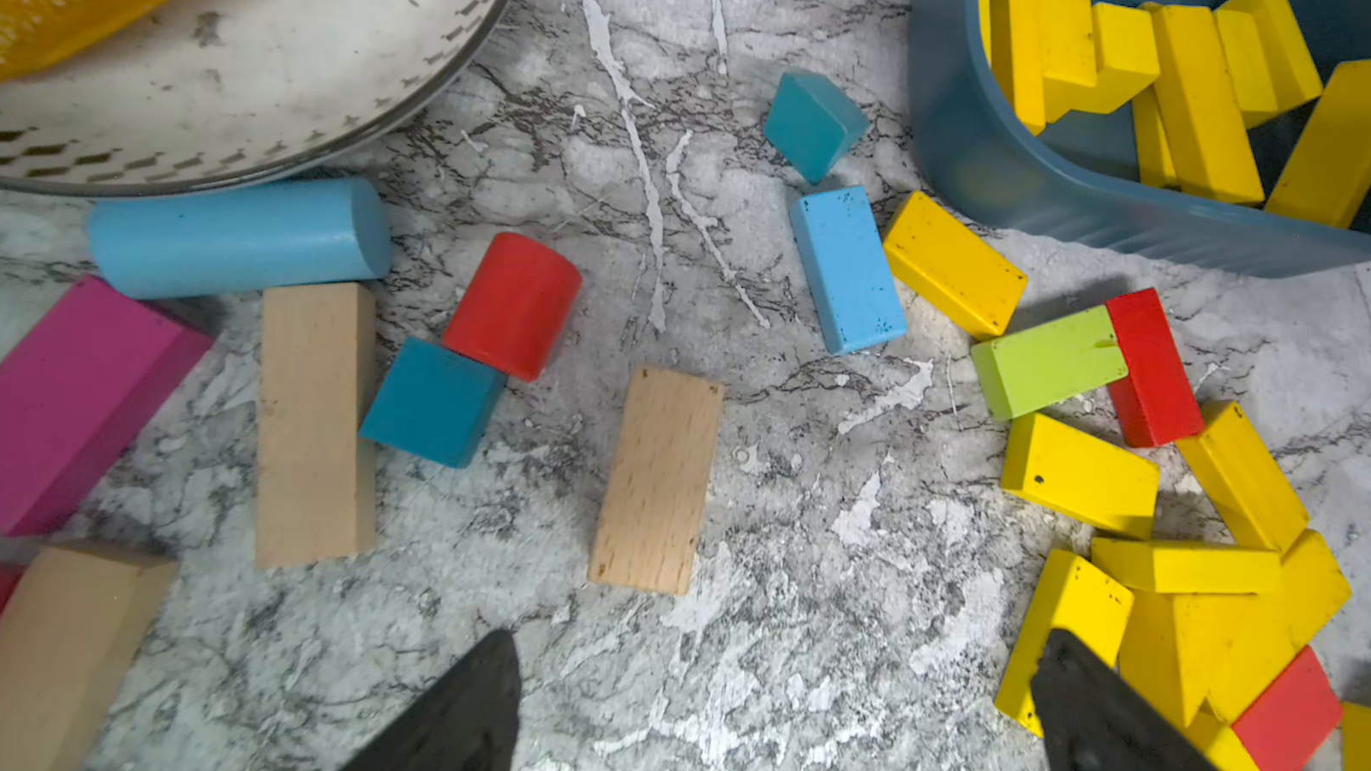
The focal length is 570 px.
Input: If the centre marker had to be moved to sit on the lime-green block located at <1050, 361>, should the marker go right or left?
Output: right
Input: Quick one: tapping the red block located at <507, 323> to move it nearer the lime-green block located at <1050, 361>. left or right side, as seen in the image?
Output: left
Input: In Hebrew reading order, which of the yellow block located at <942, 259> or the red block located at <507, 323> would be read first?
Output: the yellow block
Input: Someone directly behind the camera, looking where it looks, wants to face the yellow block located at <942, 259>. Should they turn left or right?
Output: right
